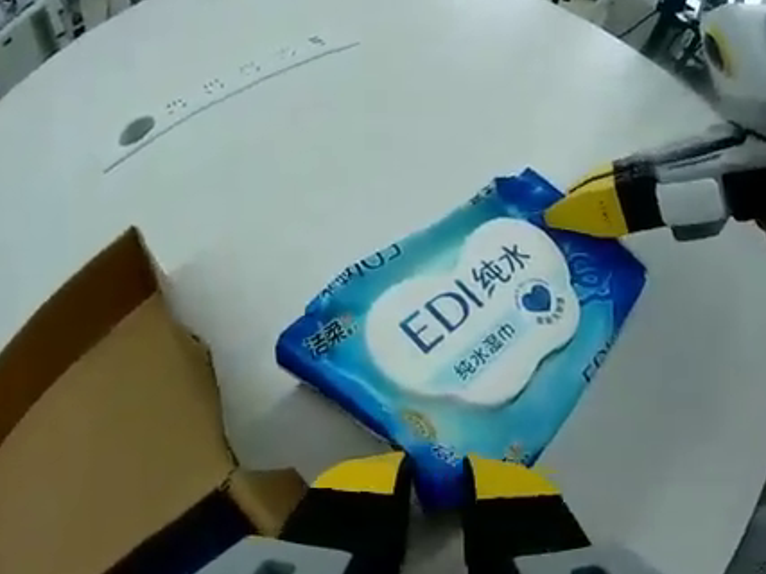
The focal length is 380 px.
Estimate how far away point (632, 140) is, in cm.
33.8
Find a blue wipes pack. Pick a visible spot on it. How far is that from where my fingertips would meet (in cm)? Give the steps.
Where the fingertips would meet: pixel (429, 427), depth ≈ 12.4 cm
Blue wipes pack: pixel (461, 341), depth ≈ 16.0 cm
Ahead = object depth - fingertip depth = 16.0 - 12.4 = 3.6 cm
Right of the fingertips ≈ 1.3 cm
Down from the fingertips ≈ -2.5 cm
Straight-line distance = √(ahead² + right² + down²) = √(3.6² + 1.3² + (-2.5)²) = 4.6 cm
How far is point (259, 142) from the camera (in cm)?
25.6
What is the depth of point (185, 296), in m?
0.191
